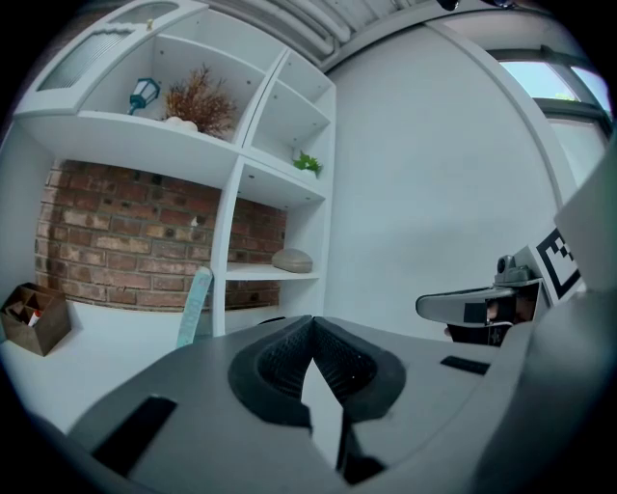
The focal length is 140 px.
Which is farther out, pixel 408,206 or pixel 342,231? pixel 342,231
From the camera's point of view, which is nearer: pixel 192,171 or pixel 411,189? pixel 192,171
Which of pixel 432,176 and pixel 292,125 is at the greater distance from the camera? pixel 292,125
what is distance of pixel 410,156 to the camera
I need it in cm. Say it as you would aloud. forty-three centimetres
